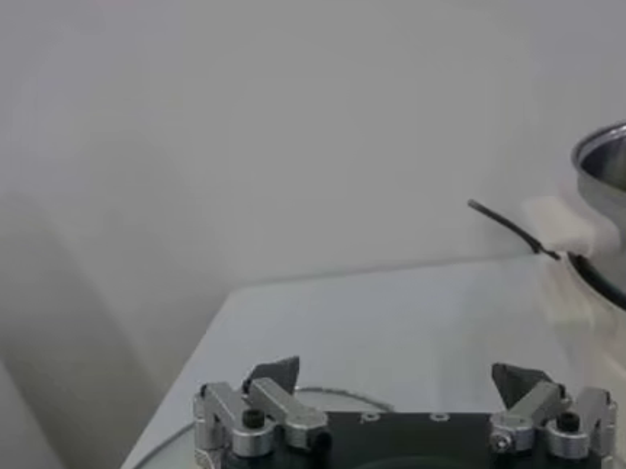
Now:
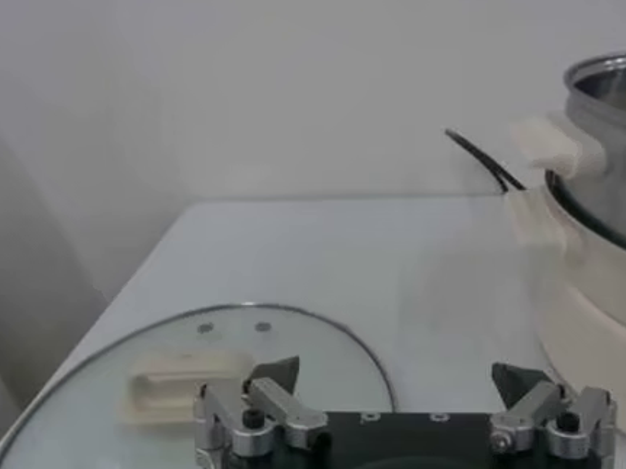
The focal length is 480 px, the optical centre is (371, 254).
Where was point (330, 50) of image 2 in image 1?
[351, 137]
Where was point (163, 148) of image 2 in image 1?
[205, 241]
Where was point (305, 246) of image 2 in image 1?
[344, 324]
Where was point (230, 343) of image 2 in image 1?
hidden
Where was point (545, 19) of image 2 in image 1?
[552, 86]
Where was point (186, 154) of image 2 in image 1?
[226, 245]
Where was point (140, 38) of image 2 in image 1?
[179, 147]
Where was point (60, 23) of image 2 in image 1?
[110, 143]
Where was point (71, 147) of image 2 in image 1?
[123, 248]
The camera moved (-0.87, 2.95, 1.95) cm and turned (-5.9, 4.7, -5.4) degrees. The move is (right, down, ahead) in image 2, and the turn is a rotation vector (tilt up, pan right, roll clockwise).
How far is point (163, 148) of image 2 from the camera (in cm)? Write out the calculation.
Match in image 1: (205, 241)
Lens distortion: small
Without the rotation = (205, 241) rotated by (5.9, -4.7, 5.4) degrees = (162, 172)
Shift in y = 172 − 148 = 24 px
Pixels from centre = 172 − 254 = -82 px
Depth = (focal length × move down − pixels from centre × move ahead) / shift = (480 × 2.95 − (-82) × 1.95) / 24 = (1416 − (-159.9)) / 24 = 1575.9 / 24 = 65.7 cm
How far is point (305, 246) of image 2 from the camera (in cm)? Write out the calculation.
Match in image 1: (344, 324)
Lens distortion: small
Without the rotation = (344, 324) rotated by (5.9, -4.7, 5.4) degrees = (301, 270)
Shift in y = 270 − 246 = 24 px
Pixels from centre = 270 − 254 = 16 px
Depth = (focal length × move down − pixels from centre × move ahead) / shift = (480 × 2.95 − 16 × 1.95) / 24 = (1416 − 31.2) / 24 = 1384.8 / 24 = 57.7 cm
